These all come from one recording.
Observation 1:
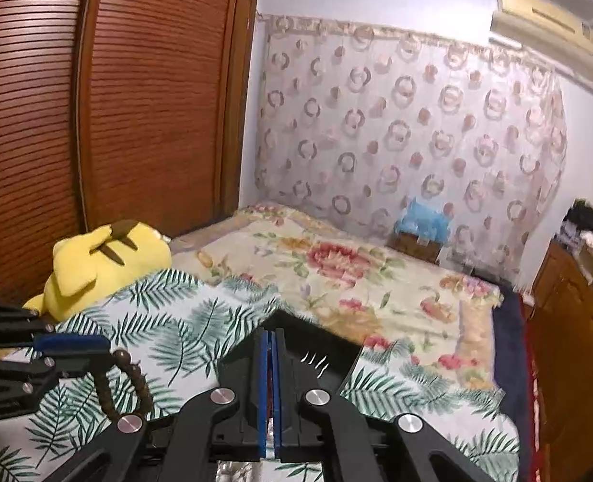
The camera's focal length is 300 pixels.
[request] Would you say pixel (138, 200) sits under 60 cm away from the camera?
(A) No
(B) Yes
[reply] A
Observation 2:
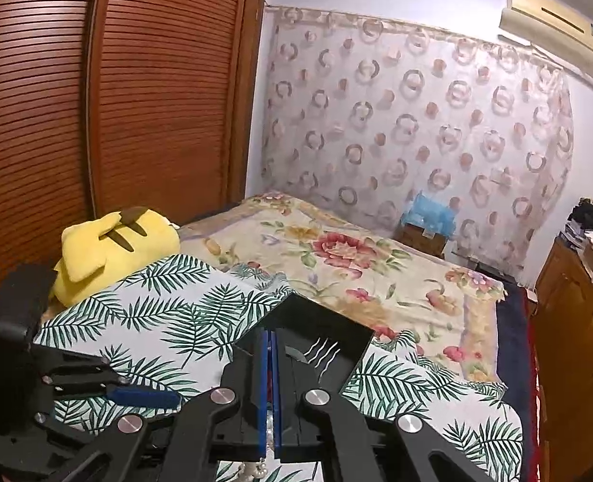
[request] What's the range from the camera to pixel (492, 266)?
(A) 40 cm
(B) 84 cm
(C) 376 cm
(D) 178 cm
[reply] D
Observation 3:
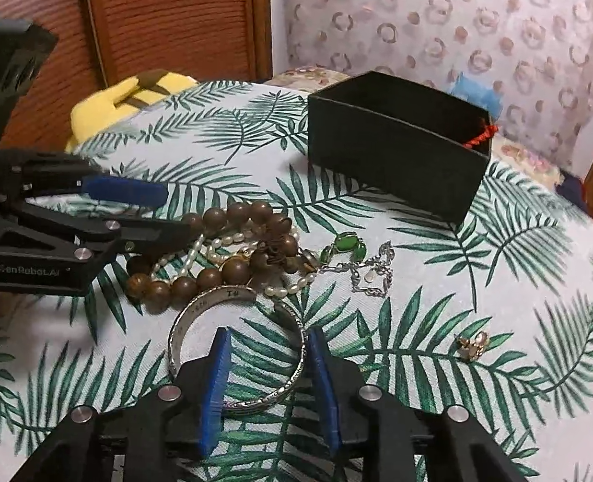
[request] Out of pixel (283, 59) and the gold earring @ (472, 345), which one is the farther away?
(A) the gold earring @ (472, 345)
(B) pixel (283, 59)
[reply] B
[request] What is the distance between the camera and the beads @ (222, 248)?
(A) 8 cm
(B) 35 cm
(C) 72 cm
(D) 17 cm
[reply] D
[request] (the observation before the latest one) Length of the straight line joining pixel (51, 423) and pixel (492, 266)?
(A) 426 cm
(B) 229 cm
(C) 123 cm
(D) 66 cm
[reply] B
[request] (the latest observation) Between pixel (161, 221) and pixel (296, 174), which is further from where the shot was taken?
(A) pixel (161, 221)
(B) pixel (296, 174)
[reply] B
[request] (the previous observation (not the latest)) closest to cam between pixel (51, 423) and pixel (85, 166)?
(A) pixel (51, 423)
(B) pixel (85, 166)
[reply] A
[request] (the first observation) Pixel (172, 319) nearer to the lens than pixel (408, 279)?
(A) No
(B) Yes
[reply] B
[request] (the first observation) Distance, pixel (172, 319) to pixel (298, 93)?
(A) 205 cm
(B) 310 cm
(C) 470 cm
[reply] A
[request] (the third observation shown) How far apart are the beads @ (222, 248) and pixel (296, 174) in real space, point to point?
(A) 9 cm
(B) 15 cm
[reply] A
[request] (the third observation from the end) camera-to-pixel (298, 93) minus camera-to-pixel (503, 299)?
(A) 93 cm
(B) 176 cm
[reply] A
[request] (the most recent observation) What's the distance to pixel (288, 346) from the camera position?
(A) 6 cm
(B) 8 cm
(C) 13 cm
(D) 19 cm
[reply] C
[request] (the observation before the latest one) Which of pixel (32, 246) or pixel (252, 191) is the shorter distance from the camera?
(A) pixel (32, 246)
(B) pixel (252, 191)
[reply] A
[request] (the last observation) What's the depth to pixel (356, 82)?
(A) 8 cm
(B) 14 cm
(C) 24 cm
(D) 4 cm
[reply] C
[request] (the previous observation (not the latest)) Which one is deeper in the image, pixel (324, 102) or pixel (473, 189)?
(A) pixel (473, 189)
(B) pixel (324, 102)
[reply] B
